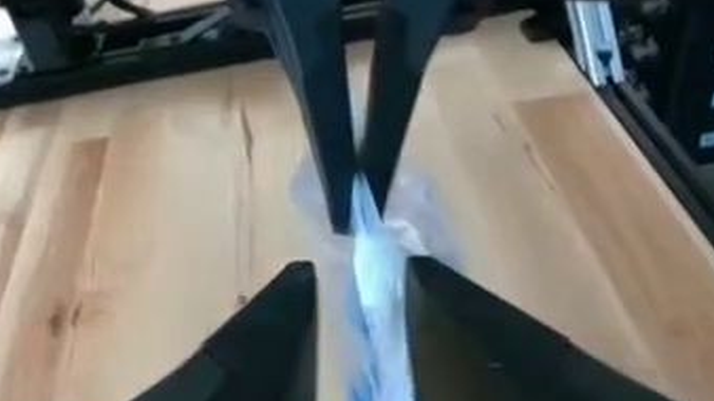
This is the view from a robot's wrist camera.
the spot at (596, 134) vs the spot at (153, 338) nearer: spot at (153, 338)
camera depth of the spot at (243, 252) (cm): 37.5
the spot at (677, 155) range from camera (cm): 39.3
the spot at (393, 36) camera depth (cm): 16.5
the spot at (51, 283)/the spot at (102, 22) farther from lens: spot at (102, 22)
range the spot at (393, 36) to the spot at (102, 22) (cm): 43.1
